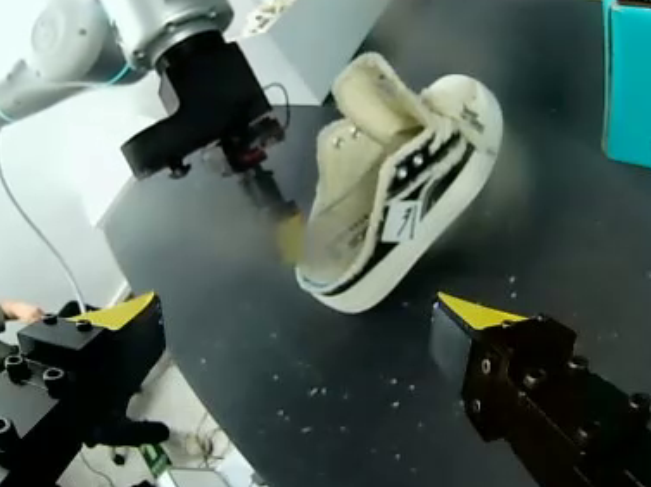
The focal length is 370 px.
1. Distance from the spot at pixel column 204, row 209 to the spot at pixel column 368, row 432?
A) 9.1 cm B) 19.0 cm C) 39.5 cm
C
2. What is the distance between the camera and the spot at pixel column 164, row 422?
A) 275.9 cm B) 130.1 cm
B
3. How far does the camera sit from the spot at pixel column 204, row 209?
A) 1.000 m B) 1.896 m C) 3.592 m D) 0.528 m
D
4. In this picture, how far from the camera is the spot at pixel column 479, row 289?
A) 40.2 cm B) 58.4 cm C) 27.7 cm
C
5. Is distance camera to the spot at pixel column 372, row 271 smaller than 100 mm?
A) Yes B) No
B
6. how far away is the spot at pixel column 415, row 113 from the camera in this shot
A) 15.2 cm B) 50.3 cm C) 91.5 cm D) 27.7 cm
D
